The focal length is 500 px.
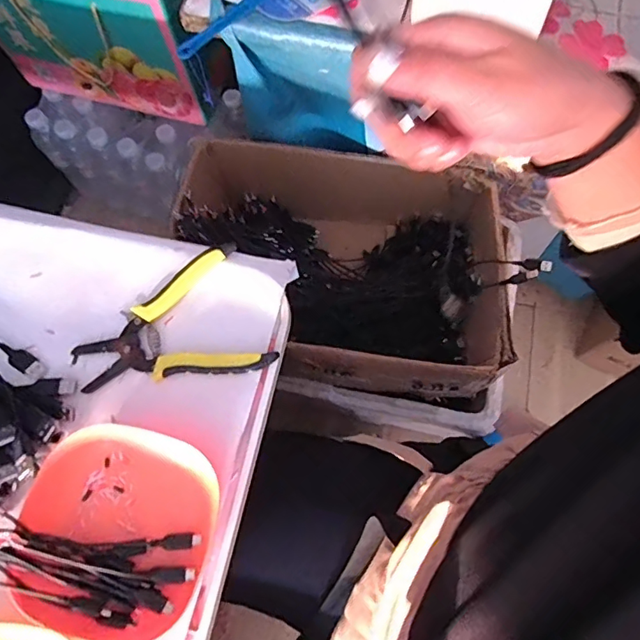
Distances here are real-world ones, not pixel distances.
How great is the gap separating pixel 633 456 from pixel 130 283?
405 mm

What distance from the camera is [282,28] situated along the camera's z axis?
0.519 m

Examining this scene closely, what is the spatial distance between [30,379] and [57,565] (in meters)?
0.151

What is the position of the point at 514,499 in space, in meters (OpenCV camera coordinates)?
(0.102, 0.094, 0.259)

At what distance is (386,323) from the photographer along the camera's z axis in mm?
706

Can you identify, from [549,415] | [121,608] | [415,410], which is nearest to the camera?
[121,608]

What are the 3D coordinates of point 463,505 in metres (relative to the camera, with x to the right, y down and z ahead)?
(0.100, 0.129, 0.346)

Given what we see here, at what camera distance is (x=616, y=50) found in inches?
18.82

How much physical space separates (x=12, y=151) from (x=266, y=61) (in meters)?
0.561

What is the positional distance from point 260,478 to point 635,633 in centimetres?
35.3

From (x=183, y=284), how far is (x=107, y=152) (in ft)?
1.773

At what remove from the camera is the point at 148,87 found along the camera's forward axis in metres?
0.797

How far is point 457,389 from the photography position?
646 mm

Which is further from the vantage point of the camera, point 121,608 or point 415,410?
point 415,410

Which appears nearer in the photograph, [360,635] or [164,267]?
[360,635]

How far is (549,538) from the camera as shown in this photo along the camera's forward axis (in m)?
0.234

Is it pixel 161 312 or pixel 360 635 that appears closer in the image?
pixel 360 635

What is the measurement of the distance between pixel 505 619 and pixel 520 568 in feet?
0.077

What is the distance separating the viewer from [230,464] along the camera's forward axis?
408 mm

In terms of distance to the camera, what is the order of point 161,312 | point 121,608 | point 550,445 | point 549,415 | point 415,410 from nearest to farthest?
point 550,445
point 121,608
point 161,312
point 415,410
point 549,415

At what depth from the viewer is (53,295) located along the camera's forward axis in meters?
0.465

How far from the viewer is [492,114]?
0.235m

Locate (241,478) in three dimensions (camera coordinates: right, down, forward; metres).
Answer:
(-0.062, 0.127, 0.408)
